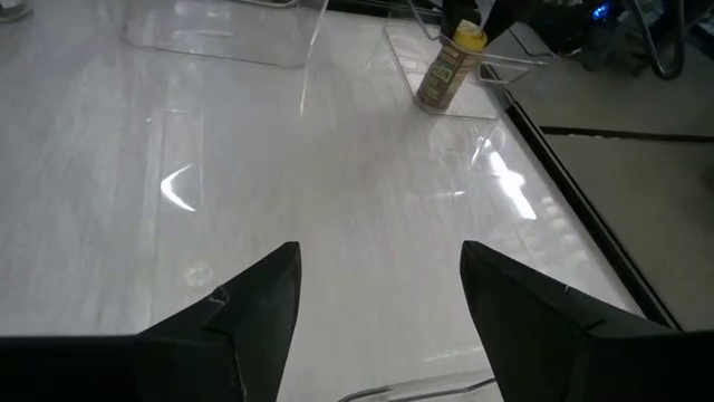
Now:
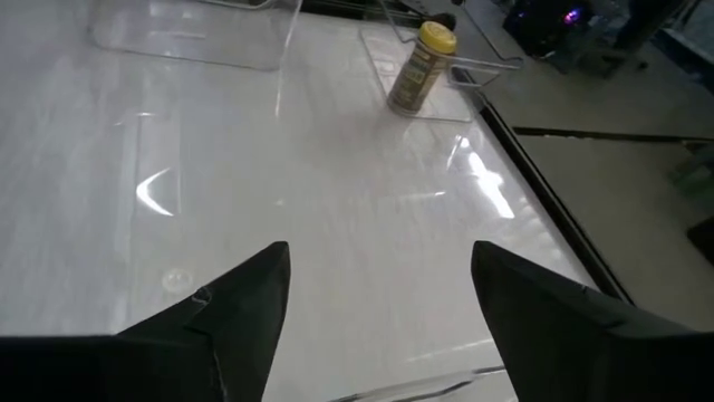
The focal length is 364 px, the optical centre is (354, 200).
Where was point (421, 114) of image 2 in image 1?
[447, 112]
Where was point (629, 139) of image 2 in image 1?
[659, 139]
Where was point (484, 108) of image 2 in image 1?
[510, 106]
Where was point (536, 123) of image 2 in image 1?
[559, 122]
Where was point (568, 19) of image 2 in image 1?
[596, 15]
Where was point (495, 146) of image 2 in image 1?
[522, 145]
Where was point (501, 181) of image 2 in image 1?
[523, 181]
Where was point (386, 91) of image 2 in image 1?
[412, 88]
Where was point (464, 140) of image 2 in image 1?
[488, 138]
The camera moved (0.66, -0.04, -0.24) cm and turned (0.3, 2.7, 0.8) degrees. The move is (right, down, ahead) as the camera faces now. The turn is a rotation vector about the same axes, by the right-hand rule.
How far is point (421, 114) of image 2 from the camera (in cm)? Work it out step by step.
Same point in image 1: (447, 112)
Lens distortion: small
Corrected for the turn = (447, 112) rotated by (-0.3, -2.7, -0.8) degrees = (428, 114)
Disparity in x = 428 - 421 = 7 px, too small to triangulate
Estimated depth ≈ 52.5 cm
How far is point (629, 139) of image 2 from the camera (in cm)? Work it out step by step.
Same point in image 1: (659, 139)
Lens distortion: small
Corrected for the turn = (659, 139) rotated by (-0.3, -2.7, -0.8) degrees = (630, 139)
Disparity in x = 630 - 629 = 1 px, too small to triangulate
Estimated depth ≈ 267.4 cm
